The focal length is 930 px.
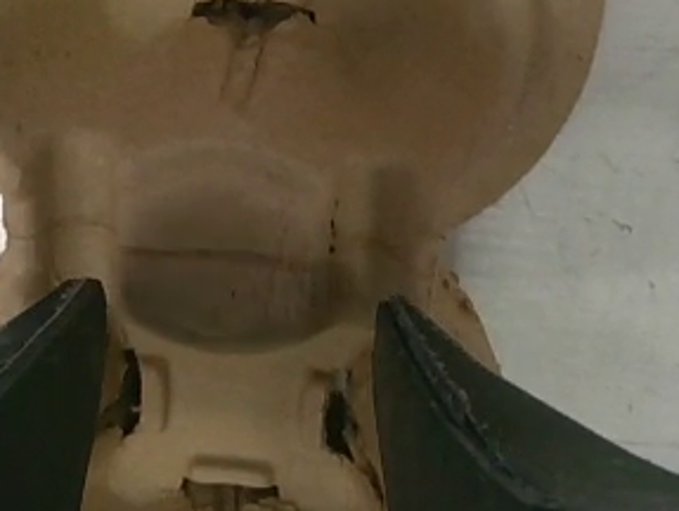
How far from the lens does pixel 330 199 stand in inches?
5.86

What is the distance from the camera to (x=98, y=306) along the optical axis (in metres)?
0.143

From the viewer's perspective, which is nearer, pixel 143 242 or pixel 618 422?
pixel 143 242

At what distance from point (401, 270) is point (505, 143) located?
0.027 m

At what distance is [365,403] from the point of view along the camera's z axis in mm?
196

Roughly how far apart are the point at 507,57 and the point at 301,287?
0.049m

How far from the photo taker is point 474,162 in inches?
5.64

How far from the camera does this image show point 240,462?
0.703 ft

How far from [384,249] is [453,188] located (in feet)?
0.051

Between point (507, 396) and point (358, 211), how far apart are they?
2.20 inches

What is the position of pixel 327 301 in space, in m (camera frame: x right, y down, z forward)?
(-0.002, 0.008, 0.156)

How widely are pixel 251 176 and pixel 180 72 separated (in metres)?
0.028

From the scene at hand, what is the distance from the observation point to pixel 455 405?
3.83 inches

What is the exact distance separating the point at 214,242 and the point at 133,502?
0.093m

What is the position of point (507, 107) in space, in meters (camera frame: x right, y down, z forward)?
(0.025, -0.022, 0.140)

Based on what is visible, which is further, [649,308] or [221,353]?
[649,308]

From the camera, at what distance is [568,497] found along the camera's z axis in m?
0.073

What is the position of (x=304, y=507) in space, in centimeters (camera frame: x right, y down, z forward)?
(-0.8, 5.7, 21.5)

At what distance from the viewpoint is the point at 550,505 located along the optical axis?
0.068m

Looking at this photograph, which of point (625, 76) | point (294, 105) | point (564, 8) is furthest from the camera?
point (625, 76)

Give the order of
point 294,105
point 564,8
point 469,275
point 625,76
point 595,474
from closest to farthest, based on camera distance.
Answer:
point 595,474 → point 564,8 → point 294,105 → point 625,76 → point 469,275

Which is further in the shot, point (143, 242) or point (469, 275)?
point (469, 275)

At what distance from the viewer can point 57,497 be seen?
0.391 ft
